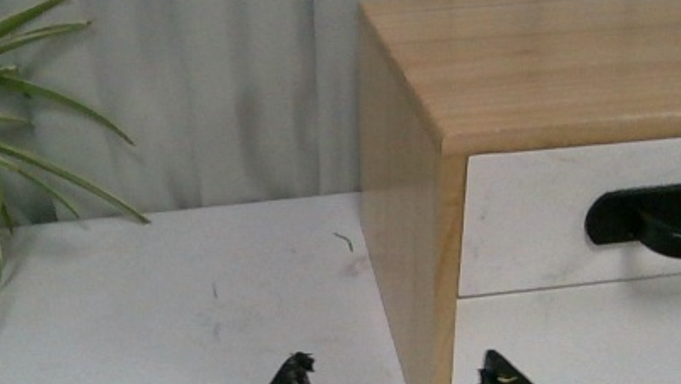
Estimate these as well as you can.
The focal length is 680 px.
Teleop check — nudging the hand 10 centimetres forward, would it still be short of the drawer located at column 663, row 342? yep
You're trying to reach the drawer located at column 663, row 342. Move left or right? right
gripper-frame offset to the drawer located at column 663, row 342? right: 18.4 centimetres, down: 18.0 centimetres and forward: 20.7 centimetres
